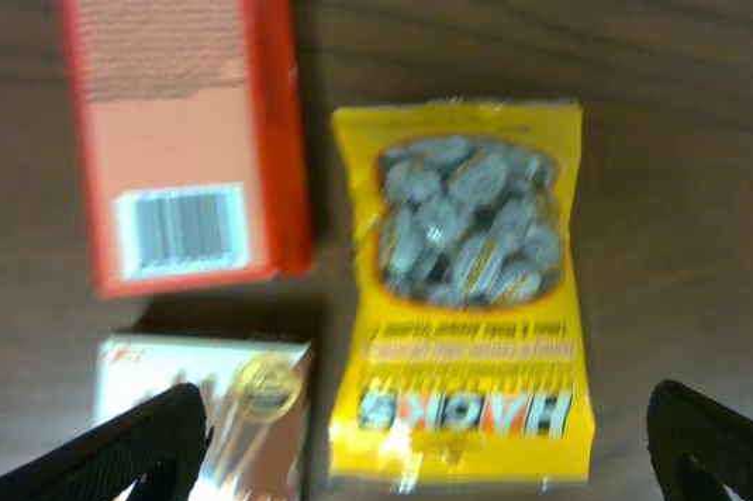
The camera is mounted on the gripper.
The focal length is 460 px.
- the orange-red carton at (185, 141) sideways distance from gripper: 82 mm to the left
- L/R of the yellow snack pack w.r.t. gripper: right
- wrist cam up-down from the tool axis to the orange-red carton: 40 mm up
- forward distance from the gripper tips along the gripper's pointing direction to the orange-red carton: 87 mm
